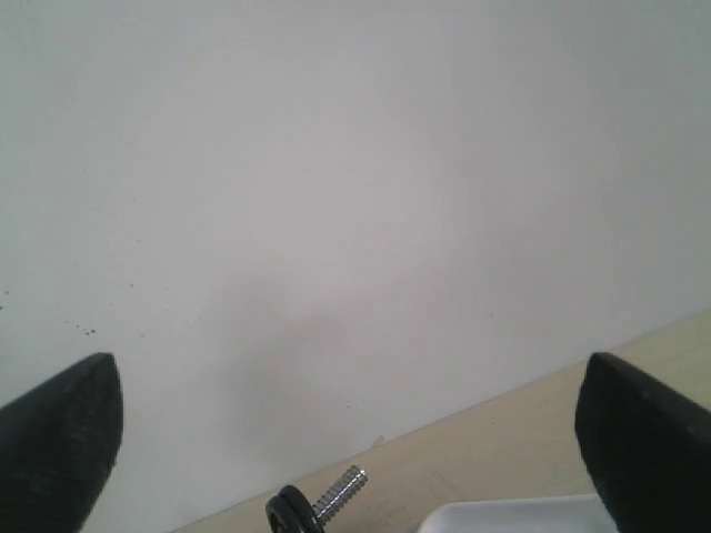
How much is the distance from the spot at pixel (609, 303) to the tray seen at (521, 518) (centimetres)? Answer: Approx. 28 centimetres.
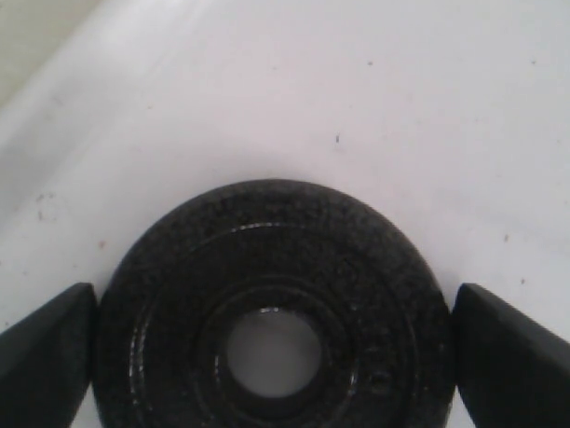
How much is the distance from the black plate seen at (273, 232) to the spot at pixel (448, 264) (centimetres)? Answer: Approx. 5 centimetres.
